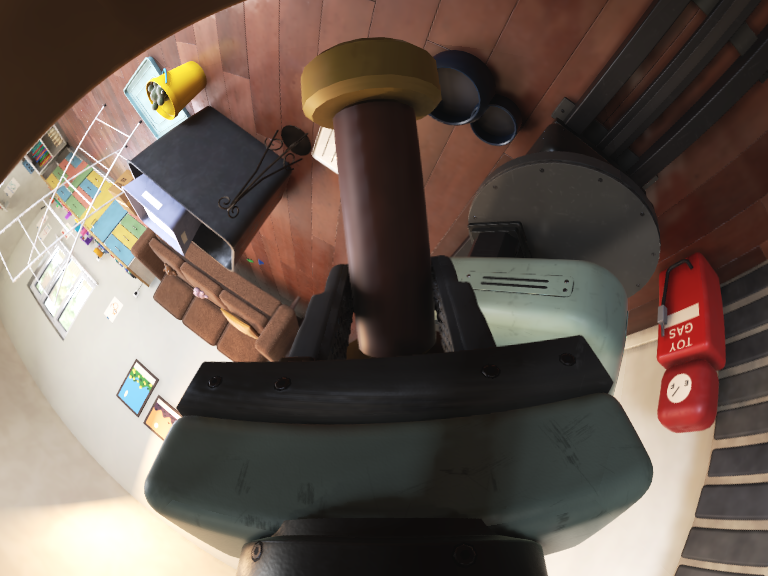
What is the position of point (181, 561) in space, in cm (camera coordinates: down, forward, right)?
(288.2, 188.6, -213.4)

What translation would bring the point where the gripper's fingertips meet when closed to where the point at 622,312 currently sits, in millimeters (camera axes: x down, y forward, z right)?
(31, 91, 240)

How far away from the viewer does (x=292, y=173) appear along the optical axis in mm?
1205

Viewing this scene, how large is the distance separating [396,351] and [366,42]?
5.27 inches

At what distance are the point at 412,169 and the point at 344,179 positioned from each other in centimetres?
3.0

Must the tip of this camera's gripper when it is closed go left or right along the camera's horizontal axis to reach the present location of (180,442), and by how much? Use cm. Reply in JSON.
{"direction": "left", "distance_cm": 5.1}

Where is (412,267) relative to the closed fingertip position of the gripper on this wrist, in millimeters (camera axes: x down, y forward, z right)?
(-3, -30, 8)

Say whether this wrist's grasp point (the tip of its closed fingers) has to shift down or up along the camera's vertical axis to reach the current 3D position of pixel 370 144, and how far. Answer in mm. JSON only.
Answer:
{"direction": "up", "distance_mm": 54}

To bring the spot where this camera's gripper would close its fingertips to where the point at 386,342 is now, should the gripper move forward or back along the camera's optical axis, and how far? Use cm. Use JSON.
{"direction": "back", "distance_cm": 2.5}

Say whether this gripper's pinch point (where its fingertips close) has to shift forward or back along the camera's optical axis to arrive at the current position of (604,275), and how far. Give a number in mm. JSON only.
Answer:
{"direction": "forward", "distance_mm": 101}

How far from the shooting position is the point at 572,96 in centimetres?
48.3

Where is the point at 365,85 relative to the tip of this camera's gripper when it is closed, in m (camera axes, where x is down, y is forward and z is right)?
(-0.074, -0.058, -0.011)

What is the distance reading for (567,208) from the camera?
473 mm

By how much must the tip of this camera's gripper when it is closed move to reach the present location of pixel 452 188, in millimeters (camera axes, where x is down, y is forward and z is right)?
(-292, 727, 201)

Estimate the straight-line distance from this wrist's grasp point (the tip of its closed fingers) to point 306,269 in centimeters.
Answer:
196.3

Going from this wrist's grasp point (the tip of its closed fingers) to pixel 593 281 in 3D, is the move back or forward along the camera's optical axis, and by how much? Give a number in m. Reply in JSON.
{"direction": "forward", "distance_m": 0.100}

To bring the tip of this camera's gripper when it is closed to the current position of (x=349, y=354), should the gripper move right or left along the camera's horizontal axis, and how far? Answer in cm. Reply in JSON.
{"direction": "left", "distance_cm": 2.2}

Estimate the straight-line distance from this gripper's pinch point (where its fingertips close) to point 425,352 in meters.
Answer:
0.043

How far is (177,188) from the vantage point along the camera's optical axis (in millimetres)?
904
